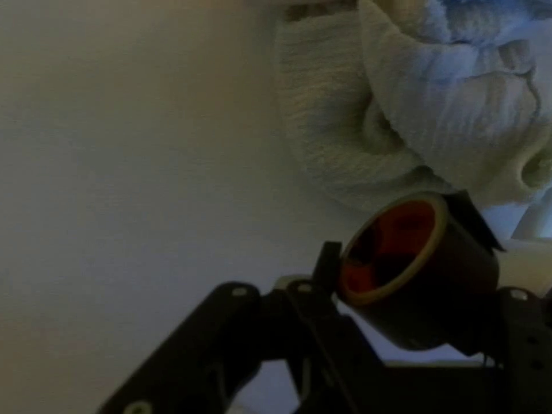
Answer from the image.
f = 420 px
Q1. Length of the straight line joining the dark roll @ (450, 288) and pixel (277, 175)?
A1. 14.1 cm

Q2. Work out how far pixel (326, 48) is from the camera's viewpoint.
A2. 20.9 cm

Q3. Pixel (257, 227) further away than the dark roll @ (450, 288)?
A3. yes

